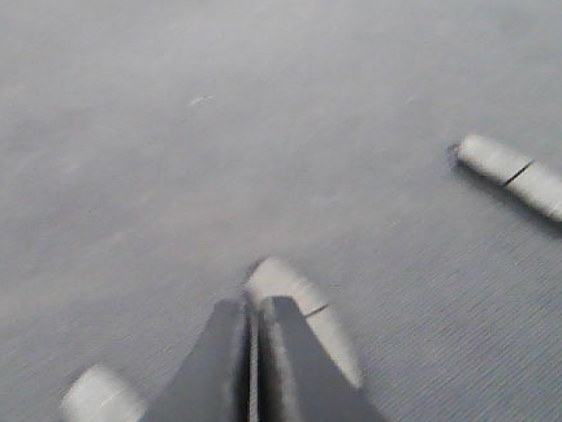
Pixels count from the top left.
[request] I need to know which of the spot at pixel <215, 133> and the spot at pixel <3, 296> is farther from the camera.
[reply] the spot at pixel <215, 133>
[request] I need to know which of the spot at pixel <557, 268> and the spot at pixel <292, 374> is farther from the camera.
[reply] the spot at pixel <557, 268>
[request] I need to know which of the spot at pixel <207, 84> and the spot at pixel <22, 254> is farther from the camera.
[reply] the spot at pixel <207, 84>
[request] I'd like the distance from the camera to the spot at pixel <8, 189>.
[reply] 47.2 cm
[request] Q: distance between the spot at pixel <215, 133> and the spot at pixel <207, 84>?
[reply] 6.6 cm
